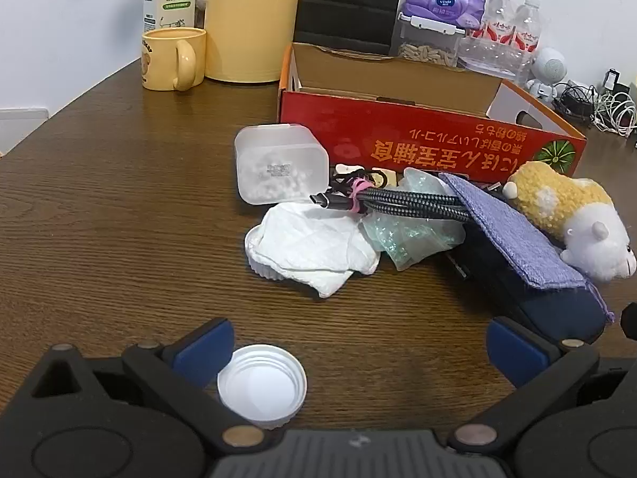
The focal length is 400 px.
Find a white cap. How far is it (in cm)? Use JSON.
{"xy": [261, 384], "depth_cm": 16.8}
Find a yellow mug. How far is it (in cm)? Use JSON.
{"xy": [173, 52], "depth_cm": 44.6}
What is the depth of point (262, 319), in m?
0.215
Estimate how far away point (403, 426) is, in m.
0.176
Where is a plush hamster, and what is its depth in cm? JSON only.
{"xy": [575, 211], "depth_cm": 29.6}
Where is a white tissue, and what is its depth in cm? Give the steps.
Position in the image: (311, 244)
Edge pixels: (264, 216), (372, 272)
Apparent size = sqrt((372 - 264)^2 + (272 - 216)^2) = 122 px
Actual size: about 7.7 cm
Depth = focal length * actual size / apparent size = 400 * 7.7 / 122 = 25.2 cm
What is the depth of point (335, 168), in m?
0.352
